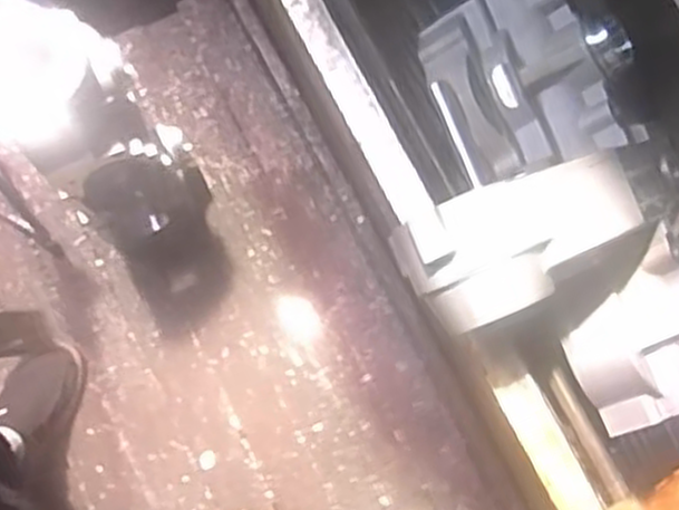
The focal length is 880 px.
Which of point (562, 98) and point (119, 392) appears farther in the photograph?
point (119, 392)

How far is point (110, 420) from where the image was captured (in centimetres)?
139.2

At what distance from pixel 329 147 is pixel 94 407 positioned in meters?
0.54

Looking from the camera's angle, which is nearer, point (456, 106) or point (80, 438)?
point (456, 106)

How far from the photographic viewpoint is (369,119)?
96.6cm

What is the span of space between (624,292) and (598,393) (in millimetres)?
104

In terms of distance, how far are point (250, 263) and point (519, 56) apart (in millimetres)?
690

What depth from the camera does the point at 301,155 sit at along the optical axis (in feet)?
4.75

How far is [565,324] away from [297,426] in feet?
2.02

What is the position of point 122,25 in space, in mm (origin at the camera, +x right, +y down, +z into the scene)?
(-346, -369, 1508)

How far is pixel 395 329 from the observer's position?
137.4 cm

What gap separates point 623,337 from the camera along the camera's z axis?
832 mm

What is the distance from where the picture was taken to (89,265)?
4.744 feet

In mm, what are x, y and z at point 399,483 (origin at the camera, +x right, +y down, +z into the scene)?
(95, 353, 1338)

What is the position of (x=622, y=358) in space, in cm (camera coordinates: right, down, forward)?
(27.7, 10.2, 83.3)

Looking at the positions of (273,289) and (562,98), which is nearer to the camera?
(562,98)

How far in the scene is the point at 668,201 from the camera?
2.808 ft

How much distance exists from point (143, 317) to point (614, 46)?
868 mm

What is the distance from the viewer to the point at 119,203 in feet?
4.28

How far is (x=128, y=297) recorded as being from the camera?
1440 mm

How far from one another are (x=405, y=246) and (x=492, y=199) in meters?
0.09
